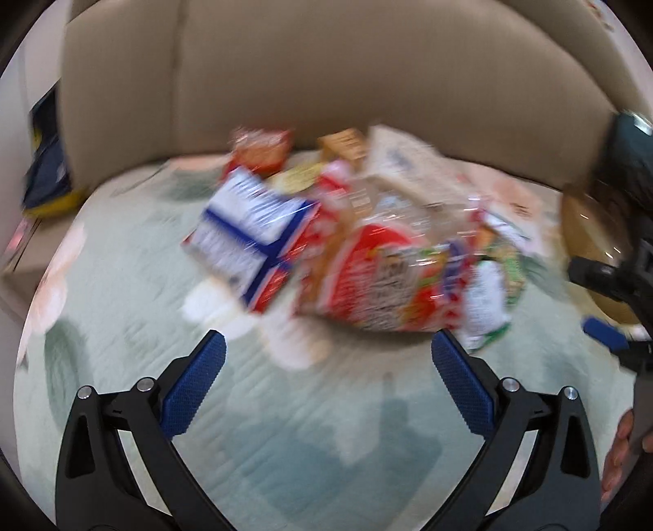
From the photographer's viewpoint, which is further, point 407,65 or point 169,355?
point 407,65

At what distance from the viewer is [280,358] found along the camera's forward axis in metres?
0.155

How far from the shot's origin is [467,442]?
0.115m

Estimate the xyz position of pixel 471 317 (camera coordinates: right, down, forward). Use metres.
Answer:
(0.108, 0.039, 0.161)

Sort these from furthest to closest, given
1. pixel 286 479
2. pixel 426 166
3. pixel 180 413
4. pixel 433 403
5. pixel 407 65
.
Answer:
1. pixel 407 65
2. pixel 426 166
3. pixel 433 403
4. pixel 286 479
5. pixel 180 413

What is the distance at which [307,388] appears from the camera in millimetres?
142

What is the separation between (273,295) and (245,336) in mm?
36

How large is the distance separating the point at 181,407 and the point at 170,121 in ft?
1.109

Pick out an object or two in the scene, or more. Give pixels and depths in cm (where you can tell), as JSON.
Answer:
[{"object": "pale green quilted seat cover", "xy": [135, 294], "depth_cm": 16.9}, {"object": "beige sofa backrest", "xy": [326, 82], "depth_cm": 23.9}, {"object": "golden bowl", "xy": [588, 228]}, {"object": "big red crisp bag", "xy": [379, 281], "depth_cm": 13.0}, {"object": "blue-and-white packet", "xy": [253, 241], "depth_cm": 17.6}]

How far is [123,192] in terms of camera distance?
0.255m

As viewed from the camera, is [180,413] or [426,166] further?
[426,166]

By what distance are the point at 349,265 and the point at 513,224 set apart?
0.909 ft

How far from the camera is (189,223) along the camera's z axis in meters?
0.223

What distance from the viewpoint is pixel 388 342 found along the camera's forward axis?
0.163m

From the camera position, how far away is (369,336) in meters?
0.166

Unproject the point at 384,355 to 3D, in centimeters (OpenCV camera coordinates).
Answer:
(4.0, 6.1, 15.7)

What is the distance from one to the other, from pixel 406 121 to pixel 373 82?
0.232 ft

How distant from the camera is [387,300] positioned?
13.3 cm
